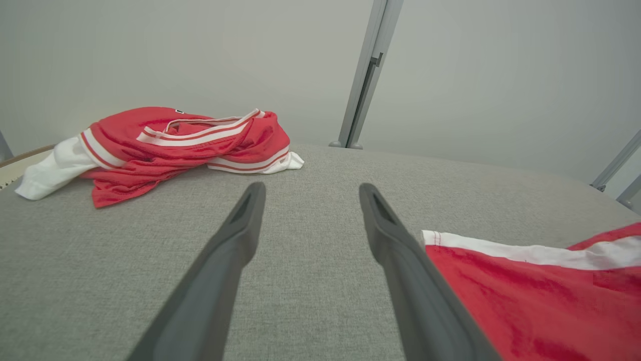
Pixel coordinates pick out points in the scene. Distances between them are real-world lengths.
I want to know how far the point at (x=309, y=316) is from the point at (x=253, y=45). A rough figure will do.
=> 598 mm
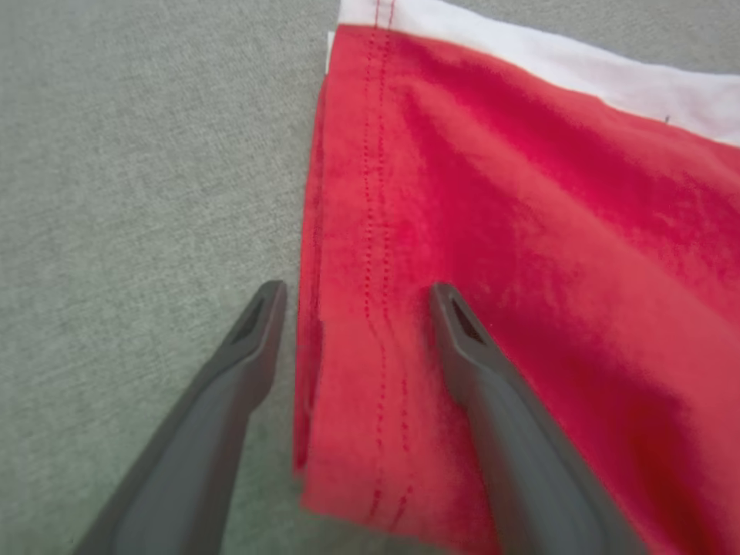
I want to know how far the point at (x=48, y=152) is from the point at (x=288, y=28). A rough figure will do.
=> 94 mm
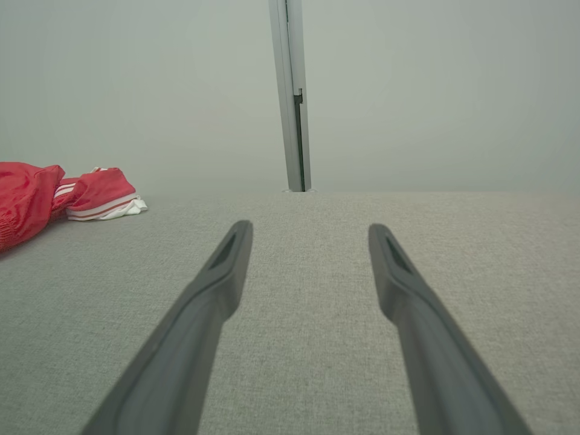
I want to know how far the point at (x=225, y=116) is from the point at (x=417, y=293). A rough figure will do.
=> 763 mm
